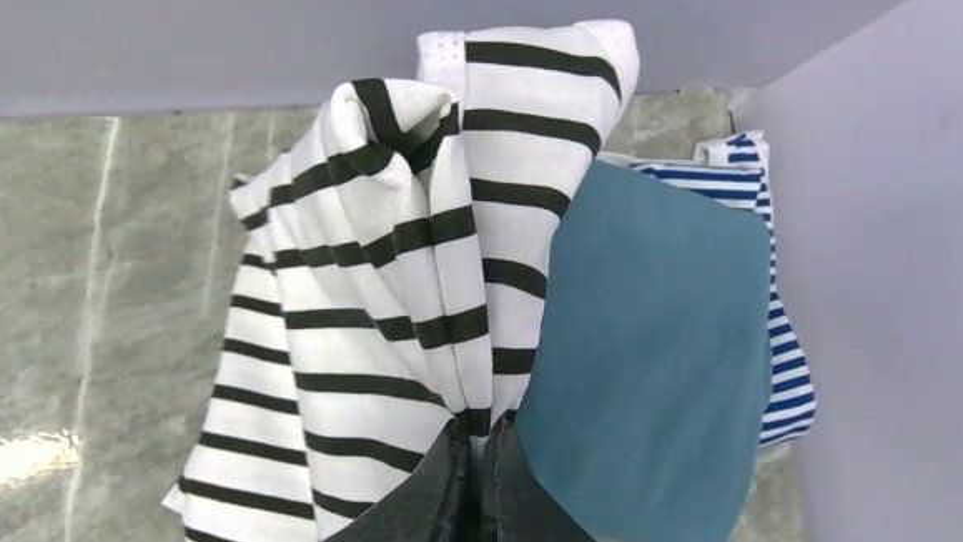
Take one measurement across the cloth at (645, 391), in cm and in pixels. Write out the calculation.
Actual size ~ 16.9 cm
Edge pixels: (614, 539), (688, 191)
Apparent size = sqrt((688 - 614)**2 + (539 - 191)**2) = 356 px
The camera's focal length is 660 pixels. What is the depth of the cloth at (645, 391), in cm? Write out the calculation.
Distance = focal length * actual size / apparent size = 660 * 16.9 / 356 = 31.3 cm
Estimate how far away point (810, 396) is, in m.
0.351
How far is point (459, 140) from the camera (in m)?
0.154
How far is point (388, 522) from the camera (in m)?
0.087
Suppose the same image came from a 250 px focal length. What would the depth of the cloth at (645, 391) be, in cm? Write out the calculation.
Distance = focal length * actual size / apparent size = 250 * 16.9 / 356 = 11.9 cm
